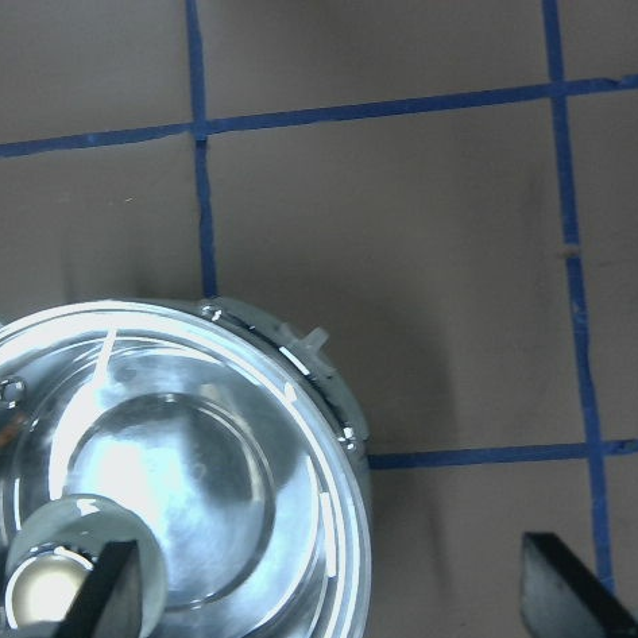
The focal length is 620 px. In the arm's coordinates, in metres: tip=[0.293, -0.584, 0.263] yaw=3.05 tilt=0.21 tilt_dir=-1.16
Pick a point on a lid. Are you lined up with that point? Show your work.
Lid: at (143, 408)
Where the gripper would land: (336, 475)
Error right in the picture ≈ -0.119 m
Error up in the picture ≈ 0.029 m
Picture right, in the arm's axes = (cos(yaw), sin(yaw)) = (cos(3.05), sin(3.05)) = (-0.996, 0.091)
Picture up, in the arm's axes = (-sin(yaw), cos(yaw)) = (-0.091, -0.996)
Move = error right · picture right + error up · picture up = -0.119 · (-0.996, 0.091) + 0.029 · (-0.091, -0.996) = (0.116, -0.040) m
Goal = tip + move = (0.293, -0.584) + (0.116, -0.040) = (0.409, -0.624) m
Length of the move = √(0.116² + (-0.040)²) = 0.123 m
Lined up (within 0.02 m)? 0.123 ≥ 0.02, so no
